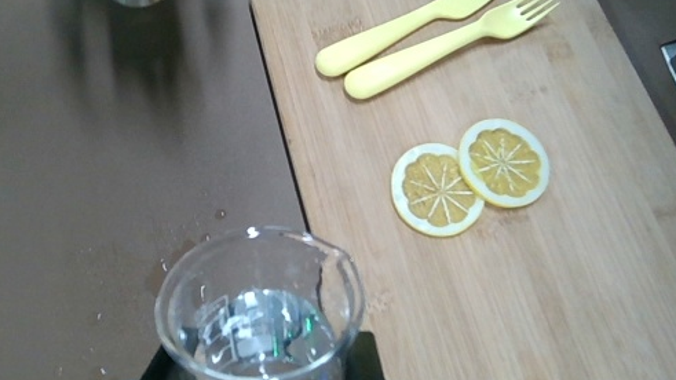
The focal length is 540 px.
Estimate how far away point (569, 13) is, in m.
0.370
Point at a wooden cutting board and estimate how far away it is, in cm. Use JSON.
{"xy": [583, 302], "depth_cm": 30.4}
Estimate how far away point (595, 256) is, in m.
0.312
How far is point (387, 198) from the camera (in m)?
0.326
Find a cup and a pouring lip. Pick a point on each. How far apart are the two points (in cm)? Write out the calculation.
Cup: pixel (260, 307), depth ≈ 15.6 cm
Pouring lip: pixel (172, 339), depth ≈ 13.4 cm
Offset in the image plane ≈ 2.0 cm
Depth offset = 15.6 - 13.4 = 2.2 cm
Straight-line distance = sqrt(offset in the image plane^2 + depth offset^2) = sqrt(2.0^2 + 2.2^2) = 3.0 cm
